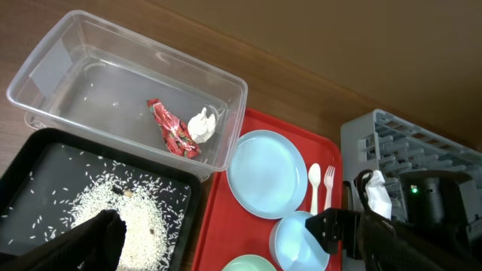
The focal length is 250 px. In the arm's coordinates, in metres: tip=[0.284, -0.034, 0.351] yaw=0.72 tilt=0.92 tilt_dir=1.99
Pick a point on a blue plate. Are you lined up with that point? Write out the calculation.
Blue plate: at (266, 169)
Spot straight below the gripper: (161, 236)
Gap right in the image ≈ 0.197 m
Gap up in the image ≈ 0.133 m
Image right, in the arm's axes = (cos(yaw), sin(yaw)) = (cos(0.72), sin(0.72)) = (0.752, 0.659)
Image up, in the arm's axes = (-sin(yaw), cos(yaw)) = (-0.659, 0.752)
Move = gap right * image right + gap up * image up = 0.197 * (0.752, 0.659) + 0.133 * (-0.659, 0.752) = (0.060, 0.230) m
New position = tip + move = (0.284, -0.034) + (0.060, 0.230) = (0.344, 0.196) m
Distance to move = sqrt(0.060^2 + 0.230^2) = 0.238 m
Lined up (within 0.02 m)? 0.238 >= 0.02, so no
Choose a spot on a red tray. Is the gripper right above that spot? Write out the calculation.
Red tray: at (235, 230)
Spot straight below the gripper: (161, 236)
Gap right in the image ≈ 0.130 m
Gap up in the image ≈ 0.011 m
Image right, in the arm's axes = (cos(yaw), sin(yaw)) = (cos(0.72), sin(0.72)) = (0.752, 0.659)
Image up, in the arm's axes = (-sin(yaw), cos(yaw)) = (-0.659, 0.752)
Move = gap right * image right + gap up * image up = 0.130 * (0.752, 0.659) + 0.011 * (-0.659, 0.752) = (0.091, 0.094) m
New position = tip + move = (0.284, -0.034) + (0.091, 0.094) = (0.375, 0.060) m
Distance to move = sqrt(0.091^2 + 0.094^2) = 0.131 m
Lined up (within 0.02 m)? 0.131 >= 0.02, so no
